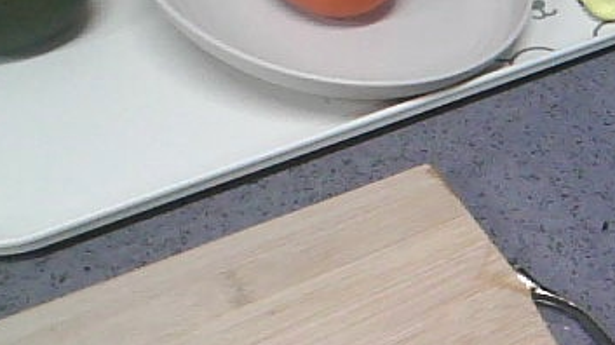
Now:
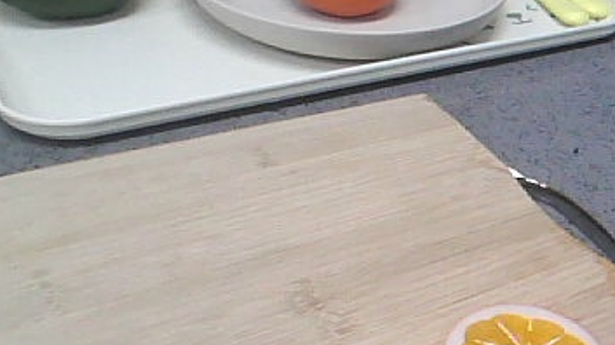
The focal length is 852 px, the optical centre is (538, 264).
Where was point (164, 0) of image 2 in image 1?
[120, 8]
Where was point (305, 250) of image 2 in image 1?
out of view
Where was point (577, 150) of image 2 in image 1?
[606, 225]
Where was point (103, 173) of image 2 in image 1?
[51, 332]
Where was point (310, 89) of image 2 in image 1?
[296, 155]
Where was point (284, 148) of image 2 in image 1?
[262, 271]
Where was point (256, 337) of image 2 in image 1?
out of view
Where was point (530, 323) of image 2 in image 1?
out of view
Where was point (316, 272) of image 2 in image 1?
out of view
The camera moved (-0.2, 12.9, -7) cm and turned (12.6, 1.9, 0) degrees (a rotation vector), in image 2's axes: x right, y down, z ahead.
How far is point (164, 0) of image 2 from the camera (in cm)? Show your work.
In image 1: (120, 8)
Lens distortion: small
Without the rotation = (120, 8) rotated by (-12.6, -1.9, 0) degrees = (102, 200)
Disparity in y = 200 - 0 = 200 px
Pixels from centre = 200 - 264 = -64 px
Depth = (focal length × move down - pixels from centre × move ahead) / disparity = (852 × 12.9 - (-64) × (-7)) / 200 = (10990.8 - 448) / 200 = 10542.8 / 200 = 52.7 cm
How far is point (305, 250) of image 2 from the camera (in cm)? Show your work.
In image 1: out of view, so can't triangulate
Depth by eye ≈ 34.1 cm
